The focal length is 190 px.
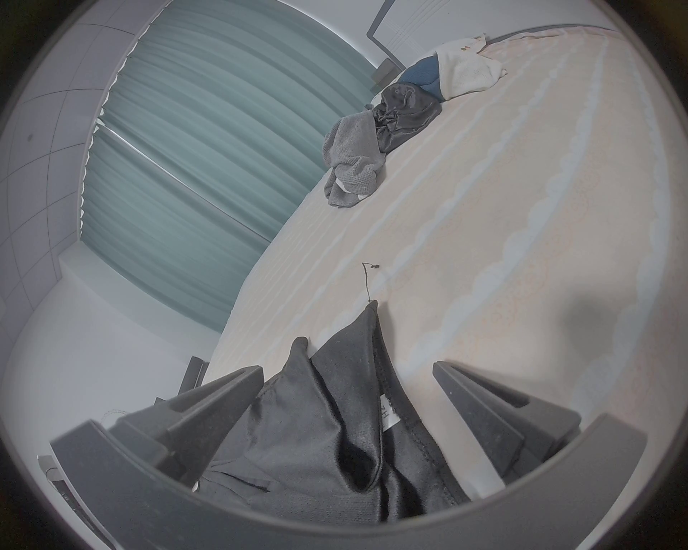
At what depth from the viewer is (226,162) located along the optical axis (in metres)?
1.173

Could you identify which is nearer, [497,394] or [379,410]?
[497,394]

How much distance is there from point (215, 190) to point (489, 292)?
179.6cm

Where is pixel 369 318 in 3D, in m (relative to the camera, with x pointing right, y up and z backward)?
(0.019, -0.031, -0.133)

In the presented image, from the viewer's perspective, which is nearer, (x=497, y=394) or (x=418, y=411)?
(x=497, y=394)

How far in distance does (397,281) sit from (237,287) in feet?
6.748

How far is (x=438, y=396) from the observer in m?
0.081

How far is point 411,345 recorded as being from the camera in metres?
0.111

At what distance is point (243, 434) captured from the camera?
7.23 inches

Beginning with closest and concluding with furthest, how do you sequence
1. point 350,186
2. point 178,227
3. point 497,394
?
1. point 497,394
2. point 350,186
3. point 178,227

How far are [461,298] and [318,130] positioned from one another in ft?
5.123

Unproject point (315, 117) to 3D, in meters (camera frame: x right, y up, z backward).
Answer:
(-0.208, 1.172, -1.115)

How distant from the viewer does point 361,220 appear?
0.862 ft

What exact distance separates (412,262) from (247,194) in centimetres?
161.0

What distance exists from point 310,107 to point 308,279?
1.466 metres

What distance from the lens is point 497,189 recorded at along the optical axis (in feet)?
0.360

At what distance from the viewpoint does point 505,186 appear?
10.5 cm

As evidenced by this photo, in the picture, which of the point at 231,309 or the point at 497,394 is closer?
the point at 497,394

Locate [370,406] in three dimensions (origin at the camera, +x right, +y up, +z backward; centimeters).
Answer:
(1.6, -8.0, -9.9)

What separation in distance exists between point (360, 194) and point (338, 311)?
0.207 m

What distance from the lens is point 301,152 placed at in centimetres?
124.8

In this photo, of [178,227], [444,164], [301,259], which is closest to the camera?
[444,164]

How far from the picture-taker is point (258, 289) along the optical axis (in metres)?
0.646
